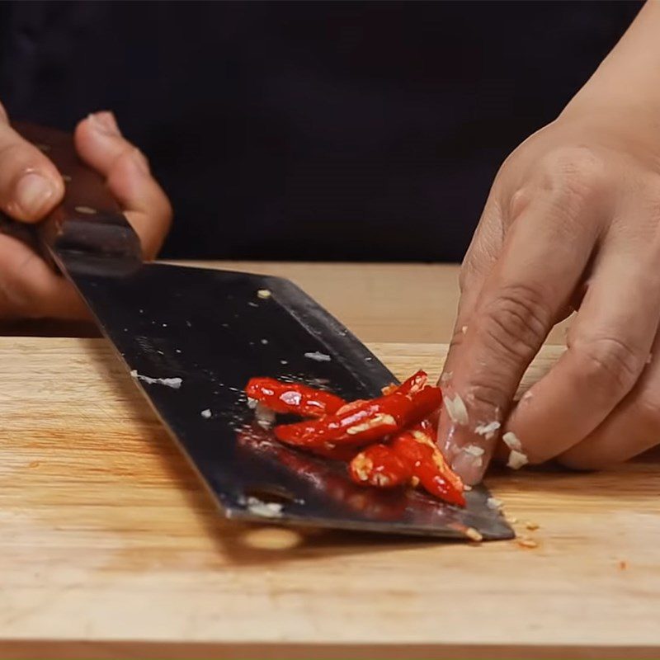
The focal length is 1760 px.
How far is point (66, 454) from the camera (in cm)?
52.8
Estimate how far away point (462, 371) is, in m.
0.516
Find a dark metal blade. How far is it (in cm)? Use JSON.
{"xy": [216, 404], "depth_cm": 53.1}
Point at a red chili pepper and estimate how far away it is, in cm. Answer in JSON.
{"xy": [364, 419], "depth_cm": 51.1}
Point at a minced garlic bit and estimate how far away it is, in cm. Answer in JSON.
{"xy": [157, 380], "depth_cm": 53.7}
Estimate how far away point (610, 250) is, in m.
0.524
